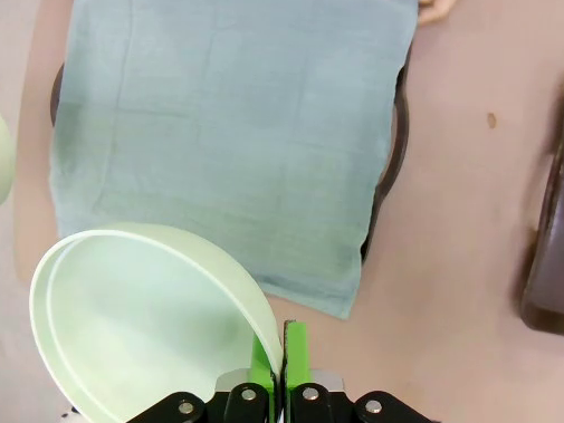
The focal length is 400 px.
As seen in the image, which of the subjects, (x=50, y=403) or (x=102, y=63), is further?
(x=50, y=403)

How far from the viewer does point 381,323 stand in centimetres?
43.4

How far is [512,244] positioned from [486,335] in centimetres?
10.8

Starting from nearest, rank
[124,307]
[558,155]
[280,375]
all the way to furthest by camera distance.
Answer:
1. [280,375]
2. [124,307]
3. [558,155]

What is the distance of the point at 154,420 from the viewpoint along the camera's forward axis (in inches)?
3.55

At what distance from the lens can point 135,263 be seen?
153mm

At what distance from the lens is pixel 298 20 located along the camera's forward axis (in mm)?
390

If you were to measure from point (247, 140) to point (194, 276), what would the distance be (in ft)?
0.960

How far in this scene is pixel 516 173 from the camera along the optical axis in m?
0.379

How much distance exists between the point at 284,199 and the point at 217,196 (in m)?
0.075

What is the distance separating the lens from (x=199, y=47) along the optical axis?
423 millimetres

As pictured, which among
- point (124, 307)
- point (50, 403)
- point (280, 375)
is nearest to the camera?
point (280, 375)

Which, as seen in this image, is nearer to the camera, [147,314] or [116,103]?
[147,314]

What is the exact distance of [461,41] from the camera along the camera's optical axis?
0.371m

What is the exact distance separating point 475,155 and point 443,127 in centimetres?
4.4

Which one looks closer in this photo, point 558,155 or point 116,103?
point 558,155

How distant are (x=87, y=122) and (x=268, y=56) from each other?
0.241 m

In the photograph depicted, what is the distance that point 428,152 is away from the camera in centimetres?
39.7

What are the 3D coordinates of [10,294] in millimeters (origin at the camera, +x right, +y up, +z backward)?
(-1372, -401, -1704)

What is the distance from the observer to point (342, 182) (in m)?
0.410

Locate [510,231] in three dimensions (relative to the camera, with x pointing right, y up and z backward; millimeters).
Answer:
(246, -19, -389)

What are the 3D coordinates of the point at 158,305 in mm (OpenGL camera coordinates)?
(-52, -39, -162)

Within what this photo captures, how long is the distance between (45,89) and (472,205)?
22.00 inches
